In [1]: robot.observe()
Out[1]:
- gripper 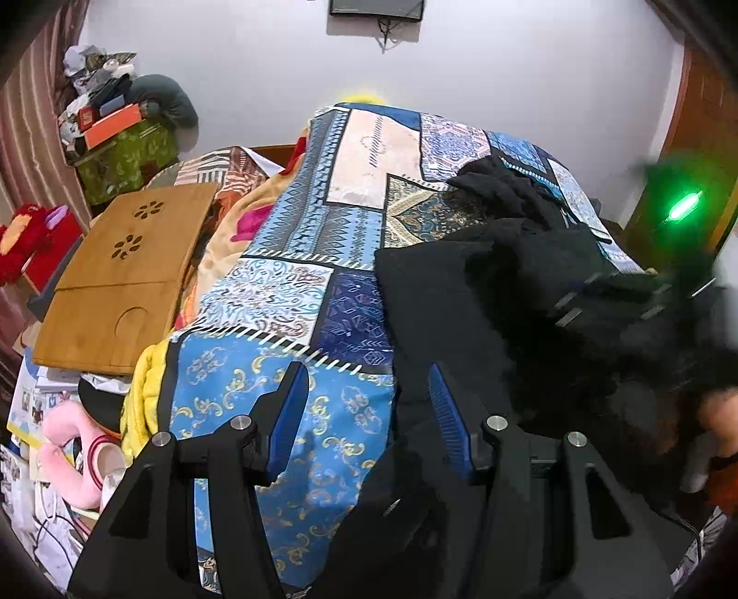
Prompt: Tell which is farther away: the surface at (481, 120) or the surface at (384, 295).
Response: surface at (481, 120)

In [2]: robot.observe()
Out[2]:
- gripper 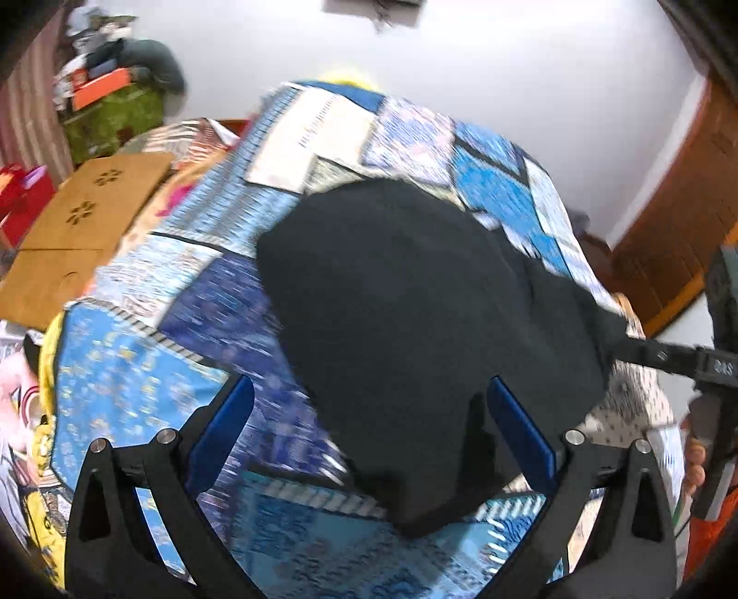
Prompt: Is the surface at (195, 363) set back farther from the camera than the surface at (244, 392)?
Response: yes

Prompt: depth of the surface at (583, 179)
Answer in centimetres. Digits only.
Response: 131.8

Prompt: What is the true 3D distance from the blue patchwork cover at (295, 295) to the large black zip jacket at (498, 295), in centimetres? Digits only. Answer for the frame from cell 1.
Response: 20.3

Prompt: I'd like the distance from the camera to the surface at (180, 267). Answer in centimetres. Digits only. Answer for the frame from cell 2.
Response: 26.8

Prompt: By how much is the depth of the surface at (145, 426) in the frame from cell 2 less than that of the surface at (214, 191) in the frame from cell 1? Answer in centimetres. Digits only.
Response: 39.9

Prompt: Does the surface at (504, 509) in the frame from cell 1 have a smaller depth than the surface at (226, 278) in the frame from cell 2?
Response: yes

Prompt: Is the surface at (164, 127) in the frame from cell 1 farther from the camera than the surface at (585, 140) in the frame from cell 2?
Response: no

